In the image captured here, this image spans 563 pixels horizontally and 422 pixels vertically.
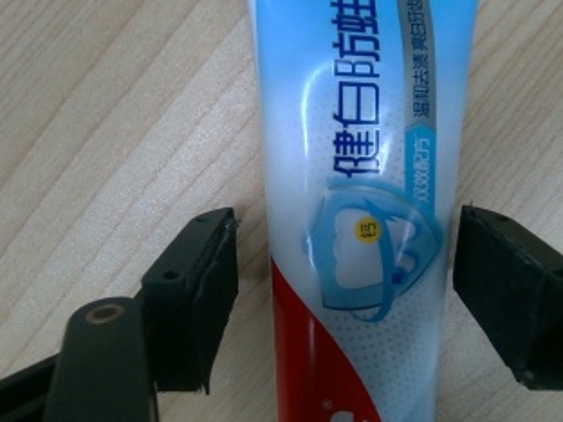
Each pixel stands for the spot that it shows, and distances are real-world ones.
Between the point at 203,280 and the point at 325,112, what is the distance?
0.144 feet

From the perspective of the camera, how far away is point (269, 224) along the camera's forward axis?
0.092 meters

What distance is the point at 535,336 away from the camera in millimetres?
66

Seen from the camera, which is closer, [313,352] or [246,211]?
[313,352]

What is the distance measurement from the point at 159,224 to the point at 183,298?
5.2cm

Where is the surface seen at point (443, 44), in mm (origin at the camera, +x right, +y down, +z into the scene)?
(37, -38, 87)

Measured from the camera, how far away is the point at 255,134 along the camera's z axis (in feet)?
0.348

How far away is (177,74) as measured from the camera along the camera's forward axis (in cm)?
10.5

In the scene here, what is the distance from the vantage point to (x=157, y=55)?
10.5cm

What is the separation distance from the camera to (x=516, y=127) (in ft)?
0.331

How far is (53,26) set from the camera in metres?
0.105

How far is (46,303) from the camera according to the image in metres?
0.117

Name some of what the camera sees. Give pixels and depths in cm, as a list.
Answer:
- toothpaste tube (358,177): 8.4 cm

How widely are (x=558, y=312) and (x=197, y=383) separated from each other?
6.3 cm

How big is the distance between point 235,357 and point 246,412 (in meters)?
0.018

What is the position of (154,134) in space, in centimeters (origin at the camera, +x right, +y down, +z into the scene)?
(-3.4, -2.1, 10.8)

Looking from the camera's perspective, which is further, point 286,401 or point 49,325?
point 49,325
